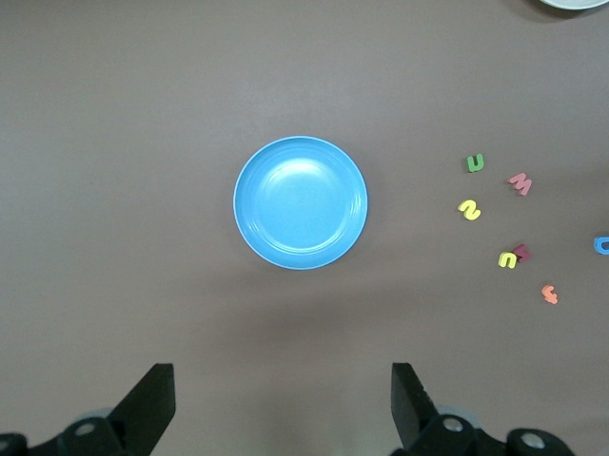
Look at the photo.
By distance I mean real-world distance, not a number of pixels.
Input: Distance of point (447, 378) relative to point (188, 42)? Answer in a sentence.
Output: It comes to 0.667 metres.
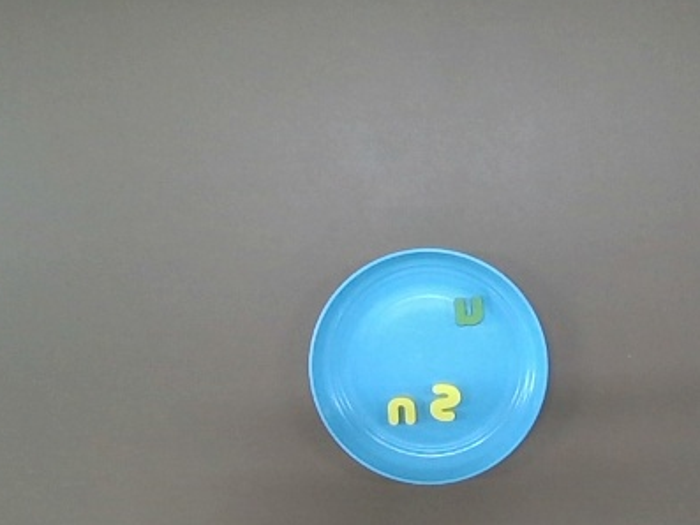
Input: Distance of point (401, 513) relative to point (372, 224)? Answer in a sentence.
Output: It comes to 0.253 metres.
